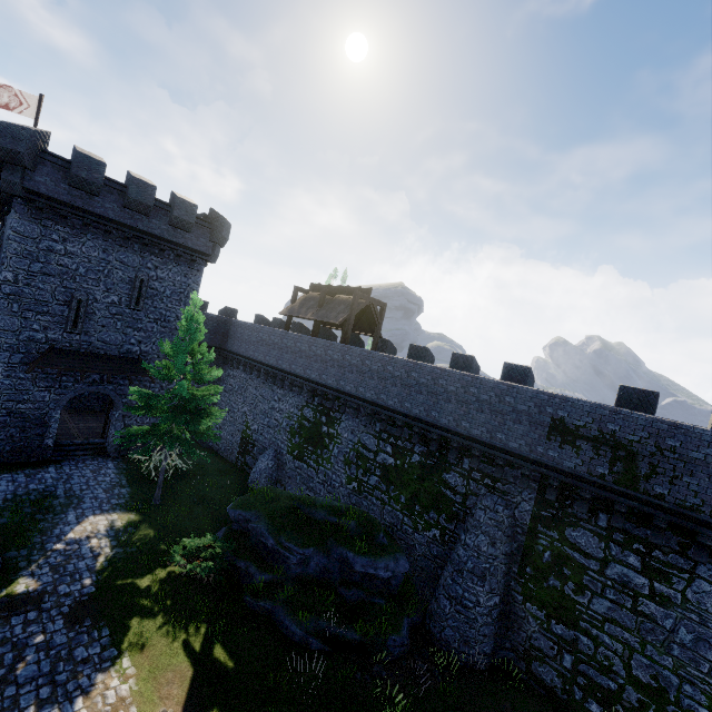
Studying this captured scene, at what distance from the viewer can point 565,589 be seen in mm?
12492

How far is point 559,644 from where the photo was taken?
12.4 m

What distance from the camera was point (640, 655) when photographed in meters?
11.0

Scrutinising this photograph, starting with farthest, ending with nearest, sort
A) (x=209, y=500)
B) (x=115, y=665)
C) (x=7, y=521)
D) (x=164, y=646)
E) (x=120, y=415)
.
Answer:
(x=120, y=415)
(x=209, y=500)
(x=7, y=521)
(x=164, y=646)
(x=115, y=665)

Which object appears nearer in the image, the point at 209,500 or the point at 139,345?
the point at 209,500

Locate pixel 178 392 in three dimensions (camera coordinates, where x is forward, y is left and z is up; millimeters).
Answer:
(16484, 8216, -1674)

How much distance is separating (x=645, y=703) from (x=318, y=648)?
10115 mm

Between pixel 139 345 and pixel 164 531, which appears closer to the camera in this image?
pixel 164 531

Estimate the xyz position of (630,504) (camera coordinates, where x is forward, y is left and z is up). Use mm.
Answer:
(11336, -8732, -4729)

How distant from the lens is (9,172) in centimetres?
1733

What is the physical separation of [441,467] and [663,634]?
835 centimetres

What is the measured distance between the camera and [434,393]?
642 inches

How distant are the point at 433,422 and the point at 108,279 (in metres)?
20.4

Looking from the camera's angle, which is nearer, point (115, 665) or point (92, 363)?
point (115, 665)

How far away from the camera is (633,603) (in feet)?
37.1

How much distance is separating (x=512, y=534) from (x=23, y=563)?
58.3ft

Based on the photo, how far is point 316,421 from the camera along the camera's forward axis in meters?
21.8

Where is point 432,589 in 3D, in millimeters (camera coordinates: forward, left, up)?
(15484, -3315, -10137)

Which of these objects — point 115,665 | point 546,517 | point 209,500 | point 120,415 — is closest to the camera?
point 115,665

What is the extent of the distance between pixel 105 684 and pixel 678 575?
16.4 metres

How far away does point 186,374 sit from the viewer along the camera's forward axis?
63.8ft

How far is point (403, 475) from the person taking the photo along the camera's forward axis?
56.9 ft

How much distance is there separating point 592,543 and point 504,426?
15.3ft
